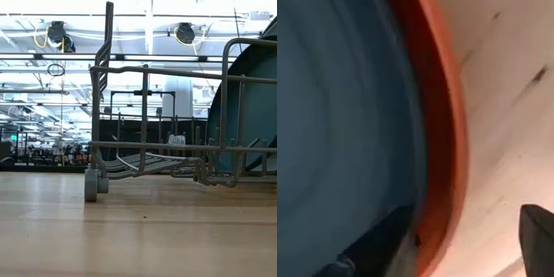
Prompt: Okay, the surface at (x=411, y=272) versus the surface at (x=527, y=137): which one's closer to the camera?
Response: the surface at (x=411, y=272)

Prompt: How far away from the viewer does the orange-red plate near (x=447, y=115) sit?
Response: 10.1 cm

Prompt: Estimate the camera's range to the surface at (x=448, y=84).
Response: 9.6 cm

